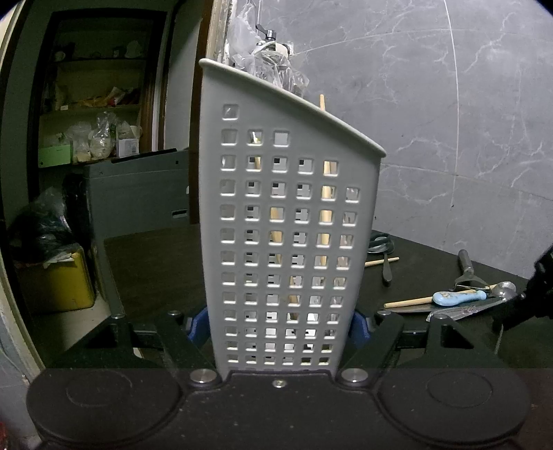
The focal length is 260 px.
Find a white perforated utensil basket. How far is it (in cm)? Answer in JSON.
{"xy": [289, 178], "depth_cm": 8.2}
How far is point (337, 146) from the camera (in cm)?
8.0
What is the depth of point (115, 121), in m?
1.397
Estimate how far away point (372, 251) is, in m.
0.375
